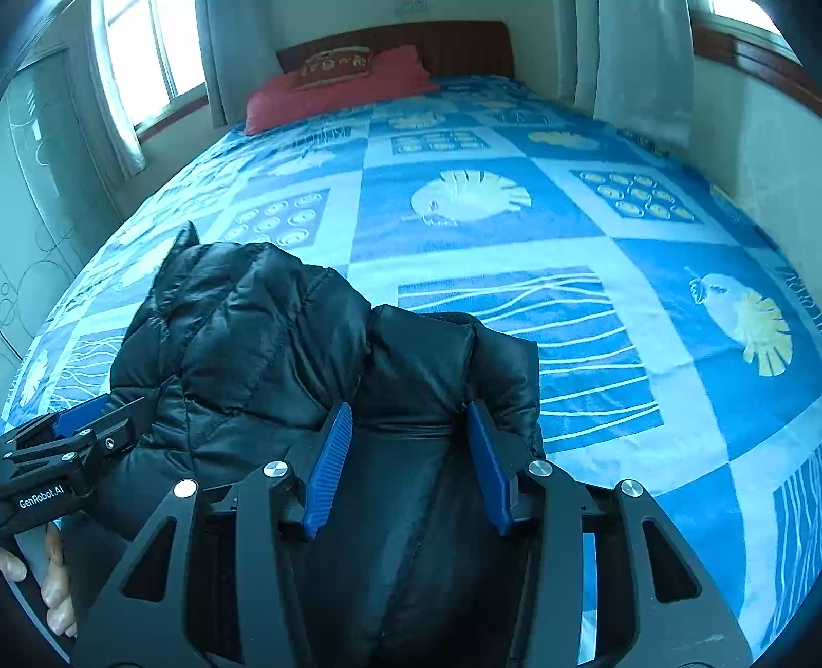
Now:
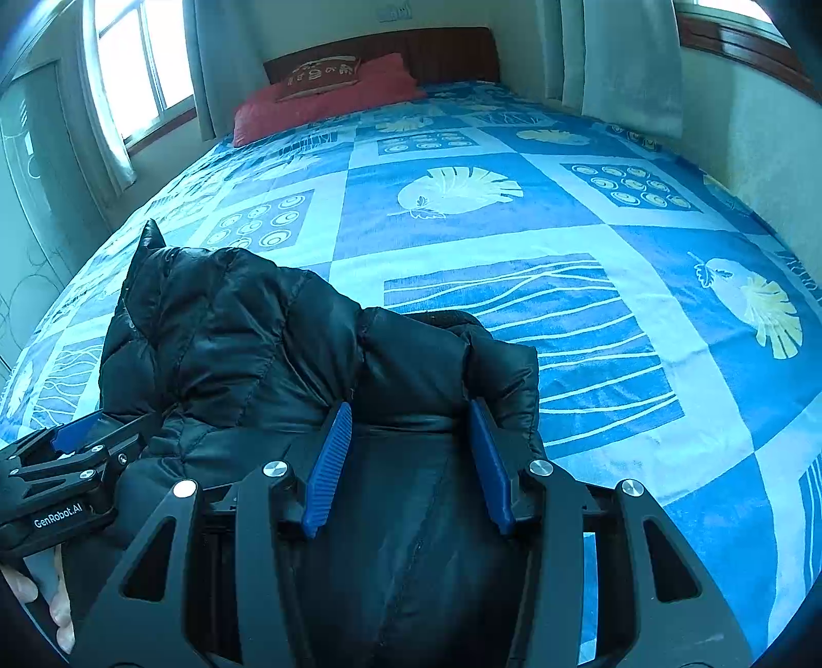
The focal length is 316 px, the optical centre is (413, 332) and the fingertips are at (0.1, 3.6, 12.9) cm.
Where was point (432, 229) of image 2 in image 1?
[443, 236]
